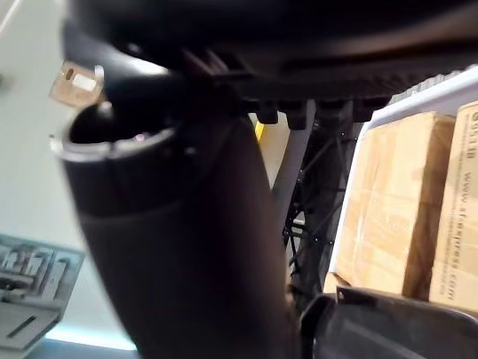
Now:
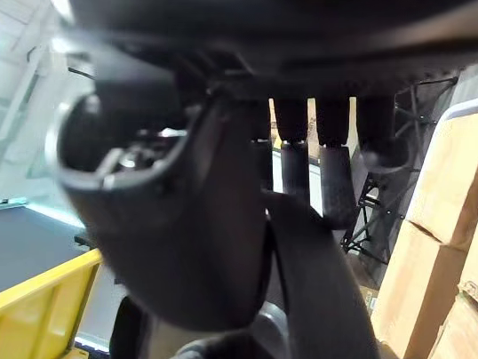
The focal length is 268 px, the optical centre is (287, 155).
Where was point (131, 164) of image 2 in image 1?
moved
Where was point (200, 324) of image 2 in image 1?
on the gripper
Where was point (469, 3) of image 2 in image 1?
on the gripper
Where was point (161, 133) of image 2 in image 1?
moved
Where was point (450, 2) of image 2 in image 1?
on the gripper
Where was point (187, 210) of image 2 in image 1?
on the gripper
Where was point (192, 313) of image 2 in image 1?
on the gripper
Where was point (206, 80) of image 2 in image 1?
on the gripper
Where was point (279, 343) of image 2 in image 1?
out of view
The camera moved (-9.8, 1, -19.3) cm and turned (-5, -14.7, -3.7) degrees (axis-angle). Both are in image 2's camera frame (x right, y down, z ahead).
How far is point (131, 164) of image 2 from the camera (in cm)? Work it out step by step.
Match in image 1: it moved, so can't triangulate
Depth by eye ≈ 4.5 cm
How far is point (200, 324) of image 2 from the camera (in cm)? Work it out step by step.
Match in image 1: it moves with the camera, so can't triangulate
Depth by eye ≈ 6.8 cm
